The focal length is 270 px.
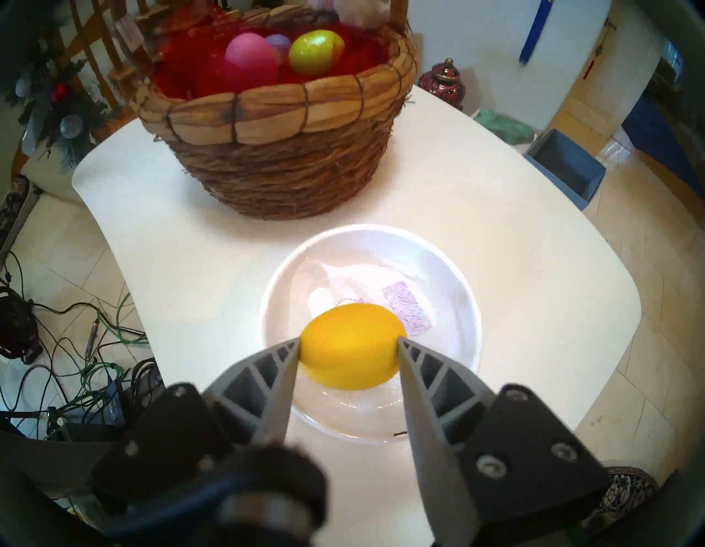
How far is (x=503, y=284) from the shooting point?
9.21 inches

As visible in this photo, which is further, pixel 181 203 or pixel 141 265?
pixel 181 203

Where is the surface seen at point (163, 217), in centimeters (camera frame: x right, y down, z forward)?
(-18.9, -5.5, 25.8)

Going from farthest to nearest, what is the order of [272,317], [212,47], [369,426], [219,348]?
[212,47] > [219,348] > [272,317] > [369,426]

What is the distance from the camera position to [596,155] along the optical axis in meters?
1.621

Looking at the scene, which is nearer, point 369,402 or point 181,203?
point 369,402

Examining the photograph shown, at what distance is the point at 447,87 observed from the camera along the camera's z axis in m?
1.032

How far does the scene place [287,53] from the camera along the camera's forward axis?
199mm

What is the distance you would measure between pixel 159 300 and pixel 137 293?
25 mm

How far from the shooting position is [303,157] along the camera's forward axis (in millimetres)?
186

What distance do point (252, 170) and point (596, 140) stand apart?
8.795 ft

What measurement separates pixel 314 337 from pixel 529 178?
1.076 feet

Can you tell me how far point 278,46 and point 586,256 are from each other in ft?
1.200

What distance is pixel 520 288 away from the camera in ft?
0.763

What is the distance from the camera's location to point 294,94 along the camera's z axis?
0.472ft

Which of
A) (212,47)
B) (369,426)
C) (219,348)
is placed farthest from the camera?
(212,47)

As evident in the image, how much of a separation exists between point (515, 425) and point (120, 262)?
0.319 metres

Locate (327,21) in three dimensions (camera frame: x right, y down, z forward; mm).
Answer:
(-20, -255, 237)

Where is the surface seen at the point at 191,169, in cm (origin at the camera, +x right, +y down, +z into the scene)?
(-12.5, -8.0, 20.1)

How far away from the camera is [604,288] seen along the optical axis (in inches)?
9.24

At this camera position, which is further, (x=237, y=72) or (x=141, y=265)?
(x=141, y=265)

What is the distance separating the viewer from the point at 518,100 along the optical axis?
42.43 inches

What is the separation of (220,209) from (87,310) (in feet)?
4.055
